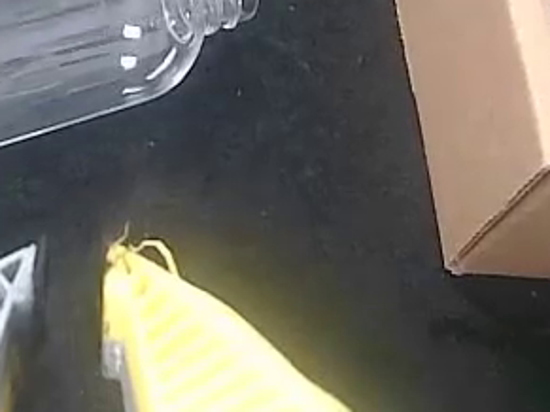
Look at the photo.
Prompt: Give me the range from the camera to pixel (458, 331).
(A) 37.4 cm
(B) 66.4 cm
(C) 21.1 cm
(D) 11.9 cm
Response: (C) 21.1 cm

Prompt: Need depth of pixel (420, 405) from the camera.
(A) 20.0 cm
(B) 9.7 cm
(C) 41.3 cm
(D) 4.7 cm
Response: (A) 20.0 cm

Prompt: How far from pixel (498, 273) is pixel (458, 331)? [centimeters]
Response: 1.7 cm

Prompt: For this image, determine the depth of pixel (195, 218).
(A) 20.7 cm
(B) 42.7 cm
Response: (A) 20.7 cm

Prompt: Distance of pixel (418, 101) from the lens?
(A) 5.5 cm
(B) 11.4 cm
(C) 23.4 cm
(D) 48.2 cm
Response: (C) 23.4 cm

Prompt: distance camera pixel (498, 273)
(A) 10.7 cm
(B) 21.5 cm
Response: (B) 21.5 cm

